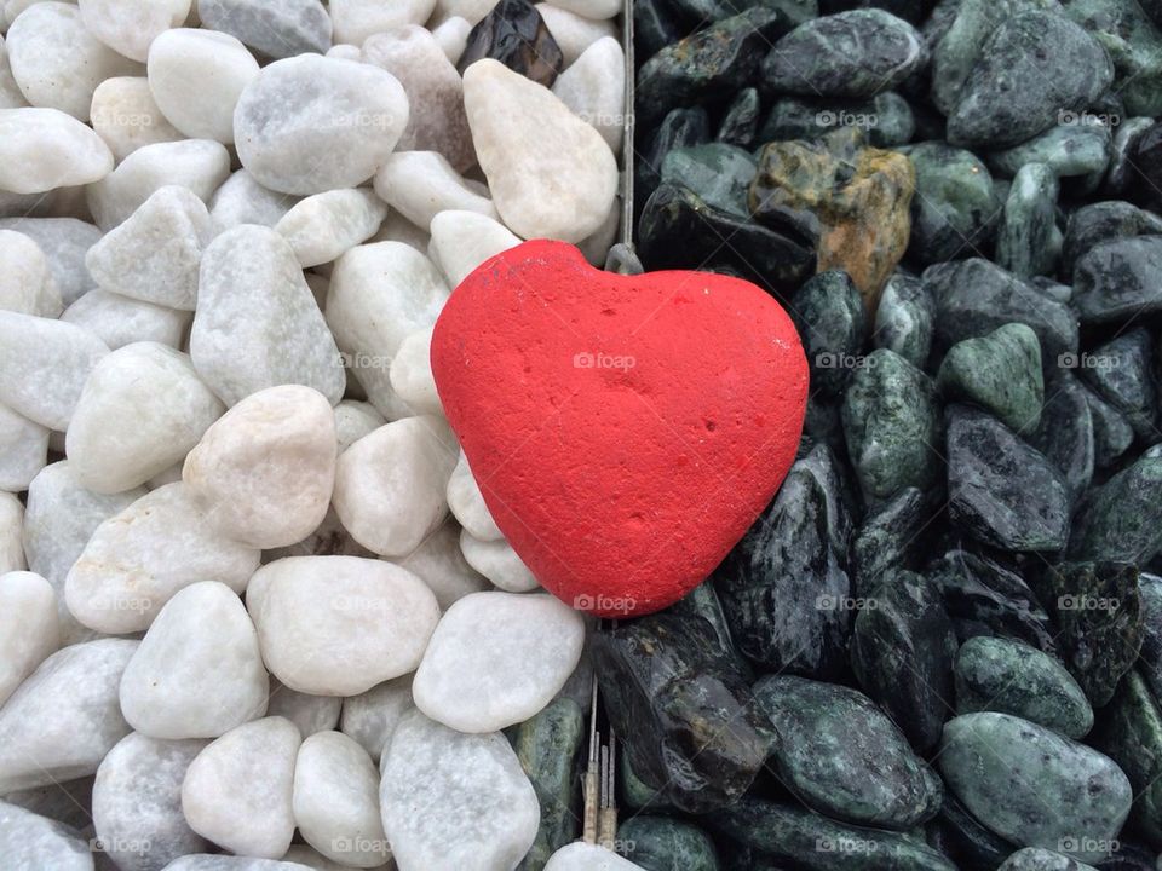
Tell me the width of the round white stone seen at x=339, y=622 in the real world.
The round white stone seen at x=339, y=622: about 1.6 inches.
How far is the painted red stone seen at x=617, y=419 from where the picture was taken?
Its depth is about 12.1 inches.
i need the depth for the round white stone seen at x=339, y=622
It's roughly 12.0 inches from the lens.
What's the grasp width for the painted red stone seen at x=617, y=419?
Something like 3.2 inches.
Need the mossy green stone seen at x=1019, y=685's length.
It measures roughly 1.2 inches.
